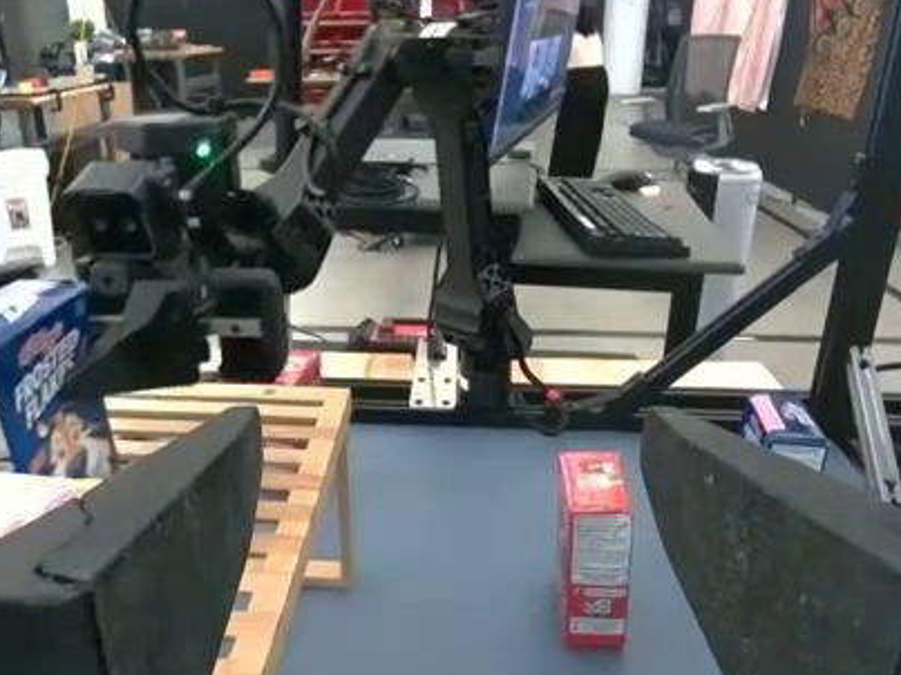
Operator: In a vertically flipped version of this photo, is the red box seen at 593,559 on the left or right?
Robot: Right
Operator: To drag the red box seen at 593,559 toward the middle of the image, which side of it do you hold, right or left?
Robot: Left
